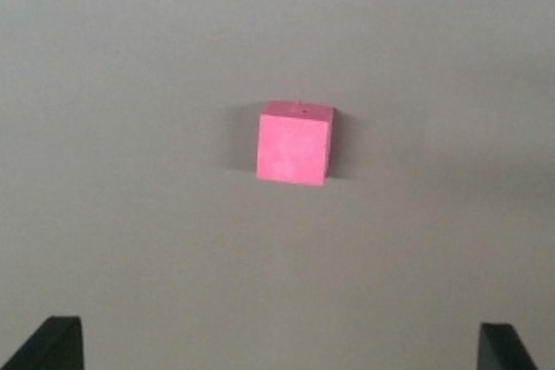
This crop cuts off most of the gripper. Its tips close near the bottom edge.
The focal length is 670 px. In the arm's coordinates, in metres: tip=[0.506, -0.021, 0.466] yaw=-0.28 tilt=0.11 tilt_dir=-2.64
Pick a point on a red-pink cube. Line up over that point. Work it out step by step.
Red-pink cube: at (293, 142)
Going straight down, the gripper lands at: (352, 90)
Gap right in the image: about -0.050 m
Gap up in the image: about -0.036 m
Image right, in the arm's axes = (cos(yaw), sin(yaw)) = (cos(-0.28), sin(-0.28)) = (0.961, -0.276)
Image up, in the arm's axes = (-sin(yaw), cos(yaw)) = (0.276, 0.961)
Move = gap right * image right + gap up * image up = -0.050 * (0.961, -0.276) + (-0.036) * (0.276, 0.961) = (-0.058, -0.021) m
Target = tip + move = (0.506, -0.021) + (-0.058, -0.021) = (0.448, -0.042) m
Distance to move = sqrt((-0.058)^2 + (-0.021)^2) = 0.062 m
Lined up to begin with (within 0.02 m)? 0.062 >= 0.02, so no
